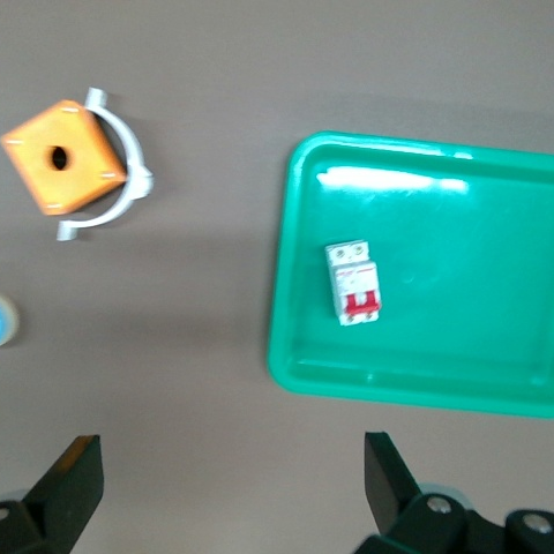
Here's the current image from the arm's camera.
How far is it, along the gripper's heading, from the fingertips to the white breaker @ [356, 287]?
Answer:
24.7 centimeters
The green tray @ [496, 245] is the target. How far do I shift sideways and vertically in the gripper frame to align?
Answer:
right: 25.5 centimeters, up: 6.0 centimeters
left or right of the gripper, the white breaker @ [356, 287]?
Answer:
right
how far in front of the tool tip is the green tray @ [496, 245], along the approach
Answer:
30.0 centimeters
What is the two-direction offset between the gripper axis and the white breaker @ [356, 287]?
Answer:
right: 9.8 centimeters, up: 2.3 centimeters
